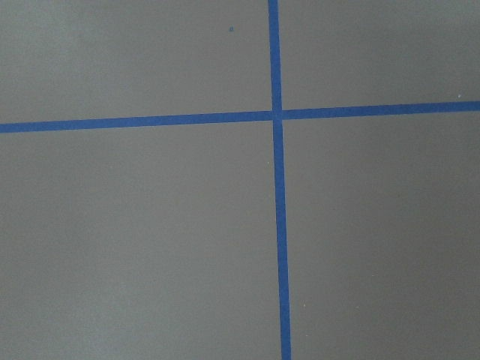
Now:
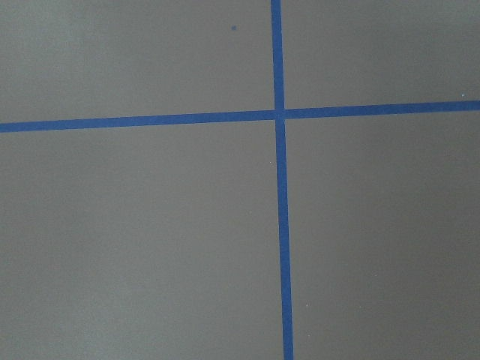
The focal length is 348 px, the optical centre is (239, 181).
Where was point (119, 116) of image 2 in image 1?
[117, 117]
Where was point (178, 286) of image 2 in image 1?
[176, 286]
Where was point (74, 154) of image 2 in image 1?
[72, 154]
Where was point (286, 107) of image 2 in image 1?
[283, 108]
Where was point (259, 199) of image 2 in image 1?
[256, 200]
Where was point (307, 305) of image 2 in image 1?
[305, 305]
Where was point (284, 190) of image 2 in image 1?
[282, 190]
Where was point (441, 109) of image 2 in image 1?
[438, 110]
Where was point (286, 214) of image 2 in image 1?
[283, 215]
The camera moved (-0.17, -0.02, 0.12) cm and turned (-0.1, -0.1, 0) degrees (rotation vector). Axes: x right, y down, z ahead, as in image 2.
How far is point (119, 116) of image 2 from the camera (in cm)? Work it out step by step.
Same point in image 1: (117, 117)
Lens distortion: small
With the camera's turn undone = (117, 117) rotated by (0.1, 0.1, 0) degrees = (118, 116)
Parallax in x = 118 − 119 = -1 px, too small to triangulate
Estimated depth ≈ 36.8 cm
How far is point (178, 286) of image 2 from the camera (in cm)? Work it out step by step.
Same point in image 1: (176, 286)
Lens distortion: small
With the camera's turn undone = (176, 286) rotated by (0.1, 0.1, 0) degrees = (177, 285)
Parallax in x = 177 − 178 = -1 px, too small to triangulate
Estimated depth ≈ 36.8 cm
